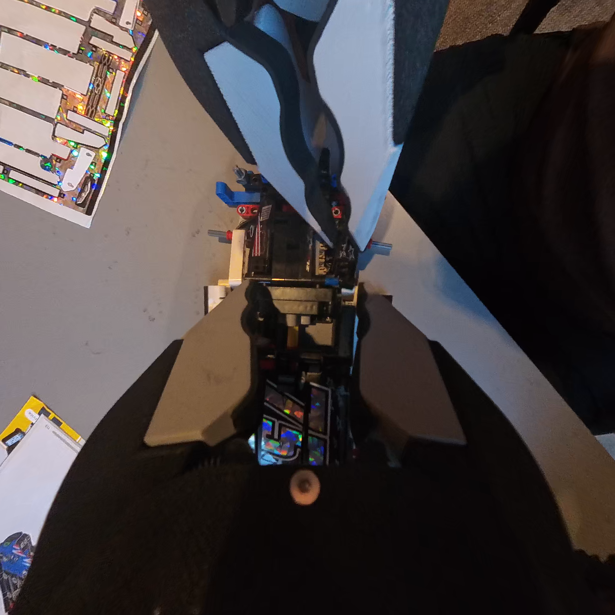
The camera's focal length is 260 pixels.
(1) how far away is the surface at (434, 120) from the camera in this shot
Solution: 28.1 cm
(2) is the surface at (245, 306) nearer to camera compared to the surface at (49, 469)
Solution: yes
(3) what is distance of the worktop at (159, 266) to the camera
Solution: 20.9 cm
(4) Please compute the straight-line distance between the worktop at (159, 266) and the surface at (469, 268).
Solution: 36.1 cm
